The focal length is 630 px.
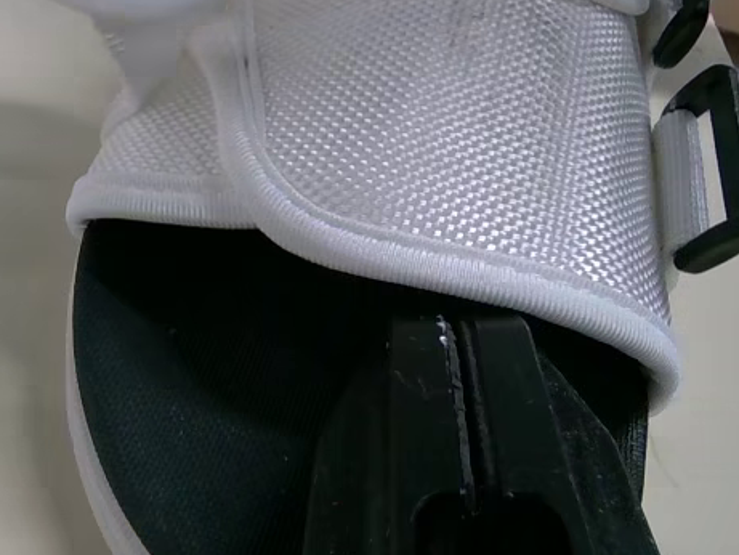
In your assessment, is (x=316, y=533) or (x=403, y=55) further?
(x=403, y=55)

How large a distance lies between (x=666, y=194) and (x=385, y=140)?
0.048 meters

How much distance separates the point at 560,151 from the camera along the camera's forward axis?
0.298 ft

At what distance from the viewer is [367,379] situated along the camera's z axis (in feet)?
0.241

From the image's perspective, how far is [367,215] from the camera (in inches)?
3.21

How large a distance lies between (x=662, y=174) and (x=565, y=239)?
0.030 m

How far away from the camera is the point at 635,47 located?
0.349ft

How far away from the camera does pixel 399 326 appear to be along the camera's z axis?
7.8 centimetres

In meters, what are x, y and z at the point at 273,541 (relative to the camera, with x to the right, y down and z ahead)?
(-0.013, 0.036, 0.086)

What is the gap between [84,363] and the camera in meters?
0.096

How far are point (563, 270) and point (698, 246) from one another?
27 mm

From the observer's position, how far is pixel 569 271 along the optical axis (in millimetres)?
83

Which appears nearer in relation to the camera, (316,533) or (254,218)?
(316,533)

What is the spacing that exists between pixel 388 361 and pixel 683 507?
0.251 ft

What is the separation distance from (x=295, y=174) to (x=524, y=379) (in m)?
0.040

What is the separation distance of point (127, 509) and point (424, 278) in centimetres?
5.1

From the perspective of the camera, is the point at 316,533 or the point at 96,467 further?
the point at 96,467

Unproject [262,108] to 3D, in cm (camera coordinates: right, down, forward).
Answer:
(-1.5, -2.4, 9.0)

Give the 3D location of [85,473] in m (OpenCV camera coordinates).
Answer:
(-0.040, 0.028, 0.091)

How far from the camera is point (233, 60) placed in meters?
0.095

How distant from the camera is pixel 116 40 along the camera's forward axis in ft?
0.308
